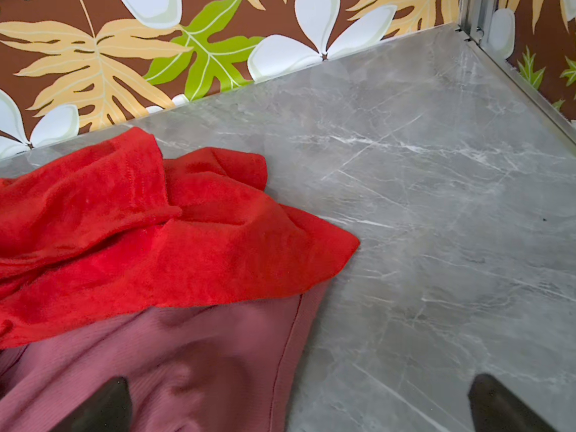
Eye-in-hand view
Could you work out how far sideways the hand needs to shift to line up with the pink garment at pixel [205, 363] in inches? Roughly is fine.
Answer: left: 2 inches
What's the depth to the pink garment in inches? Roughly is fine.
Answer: ~7 inches
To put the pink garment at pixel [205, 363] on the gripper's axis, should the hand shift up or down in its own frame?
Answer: down
